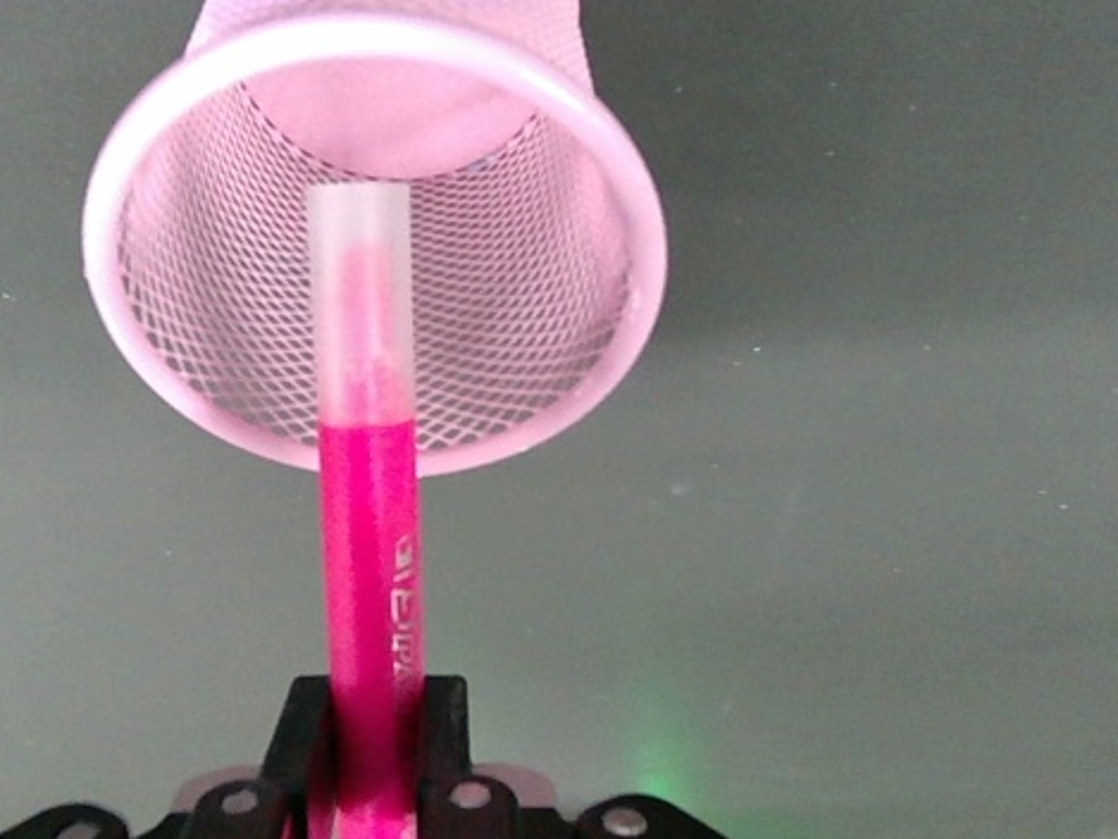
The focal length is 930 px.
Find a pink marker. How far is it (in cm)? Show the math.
Position in the image: (370, 554)
Edges: (325, 583), (421, 579)
Apparent size = sqrt((421 - 325)^2 + (583 - 579)^2) = 96 px
Actual size ≈ 1.5 cm
Distance = focal length * actual size / apparent size = 930 * 1.5 / 96 = 14.5 cm
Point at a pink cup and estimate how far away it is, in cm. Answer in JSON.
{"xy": [480, 220], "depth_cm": 21.8}
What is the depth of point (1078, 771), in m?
0.528
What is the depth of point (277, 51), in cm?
11.7
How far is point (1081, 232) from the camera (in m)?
0.254
